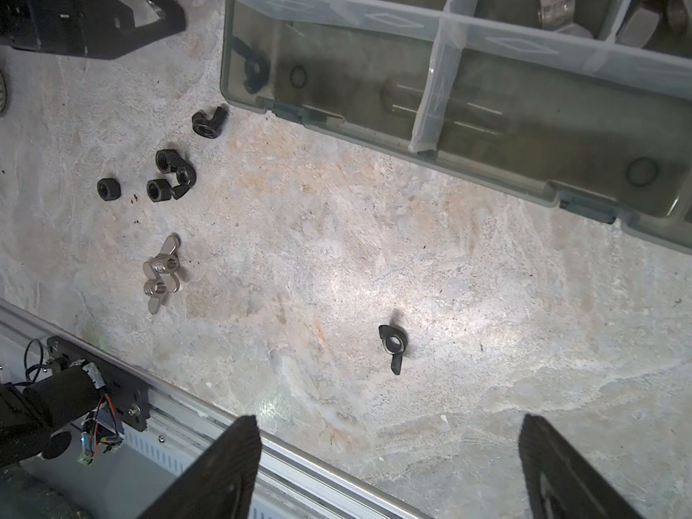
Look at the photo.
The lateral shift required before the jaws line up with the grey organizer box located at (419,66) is 2.4 cm right.
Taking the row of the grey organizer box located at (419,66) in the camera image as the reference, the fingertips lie below it.
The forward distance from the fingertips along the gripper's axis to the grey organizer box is 18.8 cm.
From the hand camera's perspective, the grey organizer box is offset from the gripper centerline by 8.8 cm up.
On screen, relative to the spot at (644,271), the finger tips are lower.
